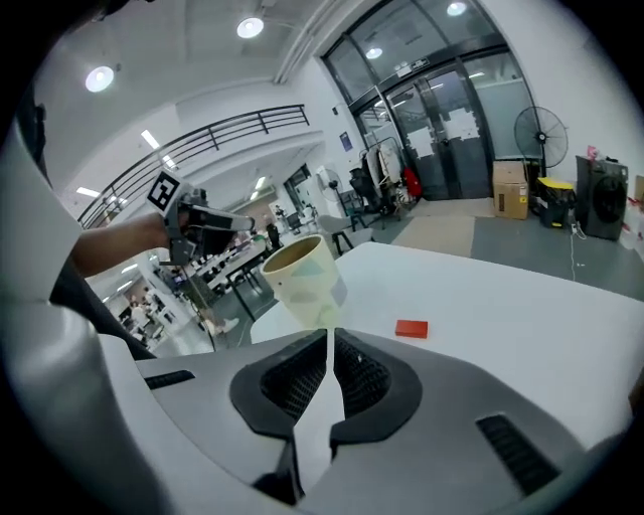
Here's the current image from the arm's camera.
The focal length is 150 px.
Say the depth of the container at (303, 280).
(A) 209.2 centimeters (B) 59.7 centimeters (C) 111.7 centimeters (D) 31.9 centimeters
(D)
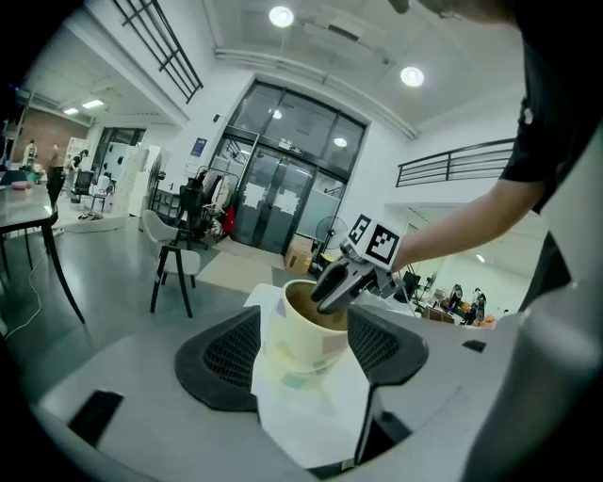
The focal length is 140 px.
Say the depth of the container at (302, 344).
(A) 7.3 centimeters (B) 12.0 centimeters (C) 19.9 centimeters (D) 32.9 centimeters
(C)
